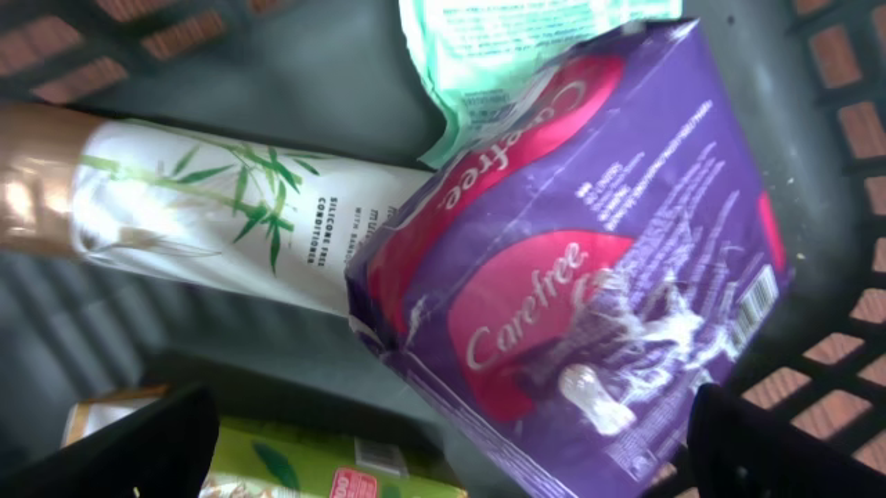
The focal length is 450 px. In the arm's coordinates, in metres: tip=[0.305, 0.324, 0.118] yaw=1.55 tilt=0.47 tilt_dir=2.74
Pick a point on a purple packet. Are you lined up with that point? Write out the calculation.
Purple packet: at (568, 282)
Where the gripper would land: (429, 386)
Gap right in the image ~ 0.034 m
Gap up in the image ~ 0.025 m
Image right, in the arm's axes = (cos(yaw), sin(yaw)) = (cos(1.55), sin(1.55)) = (0.021, 1.000)
Image up, in the arm's axes = (-sin(yaw), cos(yaw)) = (-1.000, 0.021)
Move = gap right * image right + gap up * image up = 0.034 * (0.021, 1.000) + 0.025 * (-1.000, 0.021) = (-0.024, 0.035) m
Target = tip + move = (0.305, 0.324) + (-0.024, 0.035) = (0.281, 0.359) m
Length of the move = sqrt((-0.024)**2 + 0.035**2) = 0.042 m
Lined up (within 0.02 m)? 0.042 >= 0.02, so no
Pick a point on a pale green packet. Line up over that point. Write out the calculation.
Pale green packet: at (481, 42)
Where the gripper would land: (429, 386)
Gap right in the image ~ 0.029 m
Gap up in the image ~ 0.112 m
Image right, in the arm's axes = (cos(yaw), sin(yaw)) = (cos(1.55), sin(1.55)) = (0.021, 1.000)
Image up, in the arm's axes = (-sin(yaw), cos(yaw)) = (-1.000, 0.021)
Move = gap right * image right + gap up * image up = 0.029 * (0.021, 1.000) + 0.112 * (-1.000, 0.021) = (-0.111, 0.031) m
Target = tip + move = (0.305, 0.324) + (-0.111, 0.031) = (0.194, 0.355) m
Length of the move = sqrt((-0.111)**2 + 0.031**2) = 0.115 m
Lined up already (within 0.02 m)? 0.115 >= 0.02, so no
